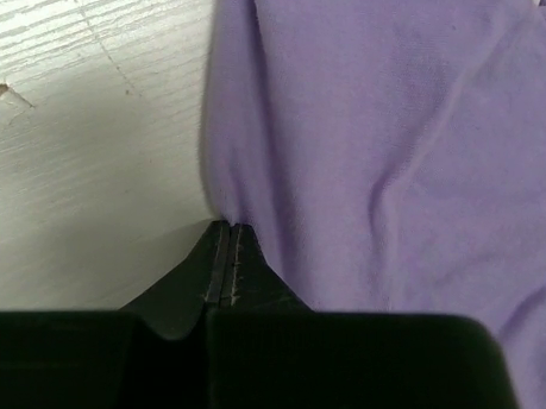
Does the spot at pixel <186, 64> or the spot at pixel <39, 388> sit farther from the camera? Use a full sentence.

Comparing how far the spot at pixel <186, 64> and the spot at pixel <39, 388> are from the camera, the farther is the spot at pixel <186, 64>.

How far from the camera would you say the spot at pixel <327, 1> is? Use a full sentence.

The depth of the spot at pixel <327, 1> is 5.2 in.

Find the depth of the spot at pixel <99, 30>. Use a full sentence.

In this image, the depth of the spot at pixel <99, 30> is roughly 4.6 in.

